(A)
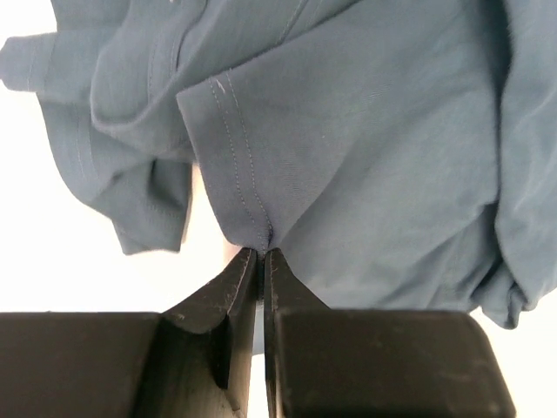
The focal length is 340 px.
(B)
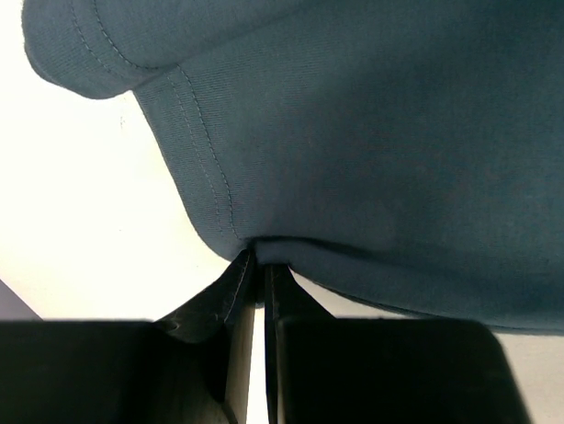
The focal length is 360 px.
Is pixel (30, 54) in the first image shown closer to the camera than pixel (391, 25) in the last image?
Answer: No.
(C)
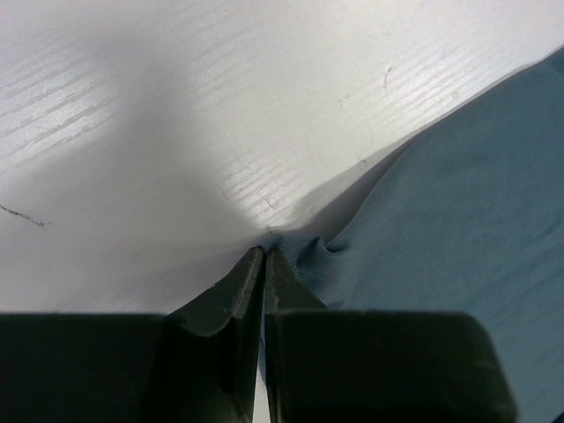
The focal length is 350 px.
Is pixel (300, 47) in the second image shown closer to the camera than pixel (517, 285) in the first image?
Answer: Yes.
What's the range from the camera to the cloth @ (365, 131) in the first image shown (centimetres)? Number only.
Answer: 14.7
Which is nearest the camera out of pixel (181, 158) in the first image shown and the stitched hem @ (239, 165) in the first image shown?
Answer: stitched hem @ (239, 165) in the first image shown
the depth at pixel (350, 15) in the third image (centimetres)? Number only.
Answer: 12.7
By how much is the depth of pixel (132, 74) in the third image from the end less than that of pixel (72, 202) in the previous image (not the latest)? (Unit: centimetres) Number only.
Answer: 5.0
